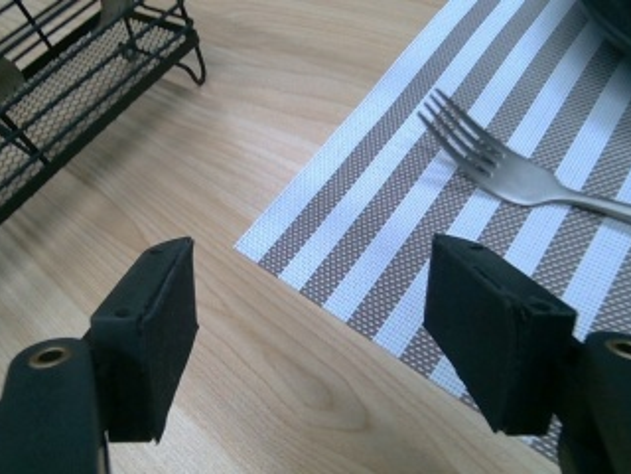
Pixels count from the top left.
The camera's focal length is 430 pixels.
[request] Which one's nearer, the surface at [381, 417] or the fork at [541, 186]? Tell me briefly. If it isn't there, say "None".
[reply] Looks like the surface at [381, 417].
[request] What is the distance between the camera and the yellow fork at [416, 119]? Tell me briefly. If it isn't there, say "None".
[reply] None
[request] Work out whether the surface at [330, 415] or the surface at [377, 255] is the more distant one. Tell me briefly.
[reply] The surface at [377, 255] is more distant.
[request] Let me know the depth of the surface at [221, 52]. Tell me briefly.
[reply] Somewhere near 25.9 centimeters.
